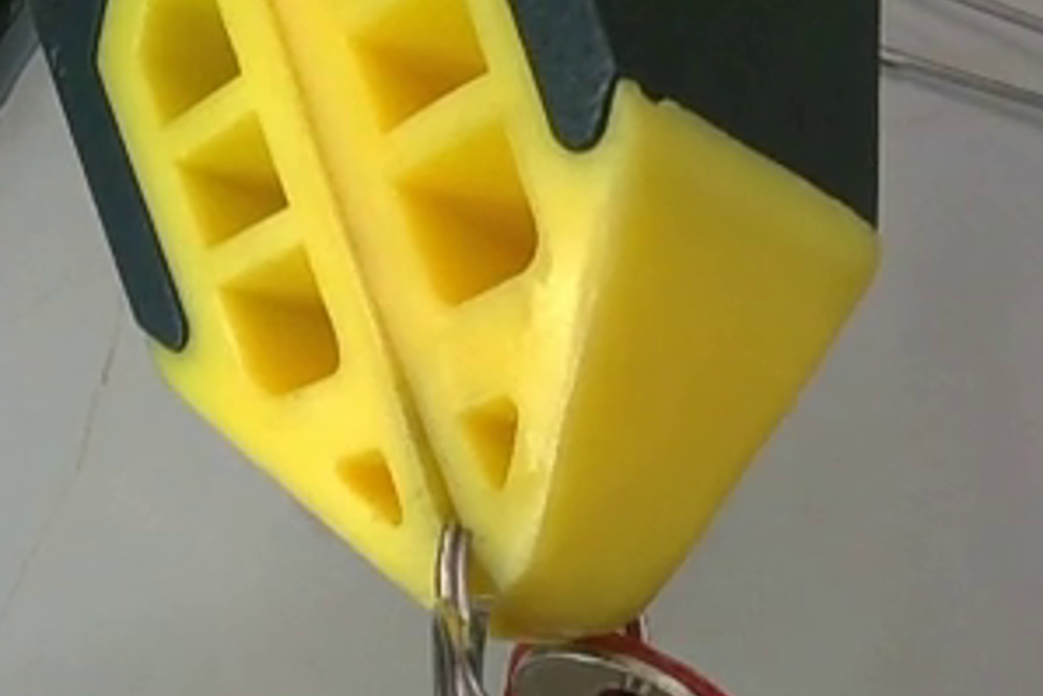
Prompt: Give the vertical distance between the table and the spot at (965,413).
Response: 0 millimetres

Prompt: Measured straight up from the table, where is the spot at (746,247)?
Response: 194 millimetres

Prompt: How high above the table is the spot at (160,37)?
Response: 183 millimetres

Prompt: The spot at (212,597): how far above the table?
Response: 0 millimetres

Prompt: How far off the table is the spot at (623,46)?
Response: 205 millimetres

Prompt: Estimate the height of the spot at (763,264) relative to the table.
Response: 192 millimetres

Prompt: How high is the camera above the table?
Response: 255 millimetres

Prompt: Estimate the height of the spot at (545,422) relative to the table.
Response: 184 millimetres

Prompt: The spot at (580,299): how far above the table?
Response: 192 millimetres

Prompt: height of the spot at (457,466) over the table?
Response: 177 millimetres

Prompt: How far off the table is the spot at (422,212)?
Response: 188 millimetres

